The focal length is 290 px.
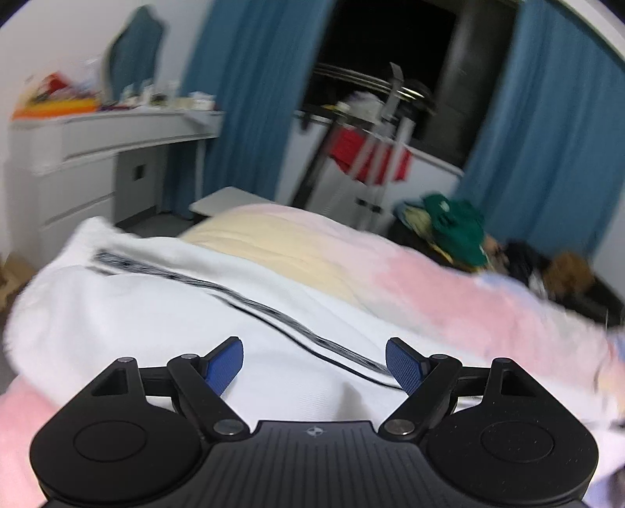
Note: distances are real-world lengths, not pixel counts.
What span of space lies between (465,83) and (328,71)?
3.278 feet

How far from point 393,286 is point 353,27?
2106 millimetres

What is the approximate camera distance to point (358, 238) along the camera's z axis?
2.119 feet

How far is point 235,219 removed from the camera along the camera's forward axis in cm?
59.6

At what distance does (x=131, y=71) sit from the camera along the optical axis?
4.083 feet

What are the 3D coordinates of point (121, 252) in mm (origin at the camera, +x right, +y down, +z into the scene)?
(-220, -22, 270)

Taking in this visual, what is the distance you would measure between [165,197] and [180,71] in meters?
1.029

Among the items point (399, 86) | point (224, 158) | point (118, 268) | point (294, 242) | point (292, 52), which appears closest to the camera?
point (118, 268)

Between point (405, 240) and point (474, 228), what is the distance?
0.409 metres

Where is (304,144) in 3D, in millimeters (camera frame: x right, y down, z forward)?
(-101, -878, 1875)

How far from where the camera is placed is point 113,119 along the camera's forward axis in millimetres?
835

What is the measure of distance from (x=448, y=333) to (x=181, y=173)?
7.164 feet

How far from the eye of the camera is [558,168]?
1391 millimetres

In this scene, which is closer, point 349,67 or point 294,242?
point 294,242

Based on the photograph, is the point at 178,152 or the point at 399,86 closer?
the point at 399,86

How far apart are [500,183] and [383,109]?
3.200ft

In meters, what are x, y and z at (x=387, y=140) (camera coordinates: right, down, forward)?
(0.328, -0.633, 1.285)

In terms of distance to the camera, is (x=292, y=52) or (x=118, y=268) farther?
(x=292, y=52)

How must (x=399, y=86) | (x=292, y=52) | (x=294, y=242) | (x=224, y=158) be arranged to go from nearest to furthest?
(x=294, y=242) → (x=399, y=86) → (x=292, y=52) → (x=224, y=158)

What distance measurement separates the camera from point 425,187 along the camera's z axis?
5.855ft

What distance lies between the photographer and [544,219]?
1560 millimetres

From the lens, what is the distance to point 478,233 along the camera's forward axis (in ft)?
4.835

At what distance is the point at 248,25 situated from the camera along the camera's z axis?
1459 mm
